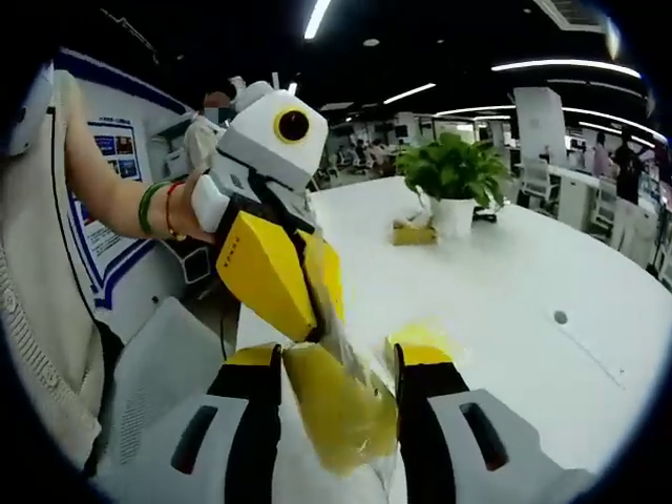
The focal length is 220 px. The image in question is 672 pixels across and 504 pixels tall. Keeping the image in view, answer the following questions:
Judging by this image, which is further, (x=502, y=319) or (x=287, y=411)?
(x=502, y=319)

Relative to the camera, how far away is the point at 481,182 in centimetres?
50.6

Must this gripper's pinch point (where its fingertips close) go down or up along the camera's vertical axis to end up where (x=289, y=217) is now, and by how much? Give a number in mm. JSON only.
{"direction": "up", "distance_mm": 72}

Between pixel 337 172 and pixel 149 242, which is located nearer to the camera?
pixel 149 242

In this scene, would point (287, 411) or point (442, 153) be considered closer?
point (287, 411)

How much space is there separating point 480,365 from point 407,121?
5765 mm

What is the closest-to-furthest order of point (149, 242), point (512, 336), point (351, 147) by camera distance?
point (512, 336) < point (149, 242) < point (351, 147)

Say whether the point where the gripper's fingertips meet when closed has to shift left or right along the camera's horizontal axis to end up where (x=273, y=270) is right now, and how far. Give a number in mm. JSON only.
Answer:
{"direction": "left", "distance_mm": 31}

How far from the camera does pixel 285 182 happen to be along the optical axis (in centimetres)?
15.7

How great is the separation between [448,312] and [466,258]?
0.216m

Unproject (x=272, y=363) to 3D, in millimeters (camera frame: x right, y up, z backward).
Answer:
(-28, -49, -83)

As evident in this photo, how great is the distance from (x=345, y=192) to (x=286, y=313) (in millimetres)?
1494

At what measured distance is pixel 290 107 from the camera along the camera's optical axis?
0.427 feet

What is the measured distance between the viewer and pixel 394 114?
473.1 centimetres

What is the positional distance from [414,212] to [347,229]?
0.302 m

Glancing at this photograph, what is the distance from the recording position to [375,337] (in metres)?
0.360

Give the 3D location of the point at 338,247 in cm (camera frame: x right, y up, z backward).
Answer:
(0.3, 0.4, -72.0)

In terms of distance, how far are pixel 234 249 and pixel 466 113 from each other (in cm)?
581.8

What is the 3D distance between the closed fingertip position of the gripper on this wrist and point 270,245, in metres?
0.087

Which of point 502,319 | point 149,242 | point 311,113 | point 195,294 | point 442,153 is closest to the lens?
point 311,113

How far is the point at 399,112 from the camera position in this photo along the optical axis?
4.668m

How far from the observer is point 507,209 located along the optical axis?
2.539 ft

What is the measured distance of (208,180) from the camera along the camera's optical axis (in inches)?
3.75

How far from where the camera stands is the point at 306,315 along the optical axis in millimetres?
61

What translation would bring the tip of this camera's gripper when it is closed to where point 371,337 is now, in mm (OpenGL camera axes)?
(47, -100, -235)

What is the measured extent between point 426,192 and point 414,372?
642mm

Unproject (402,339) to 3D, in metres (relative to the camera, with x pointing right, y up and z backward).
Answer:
(0.095, -0.134, -0.297)
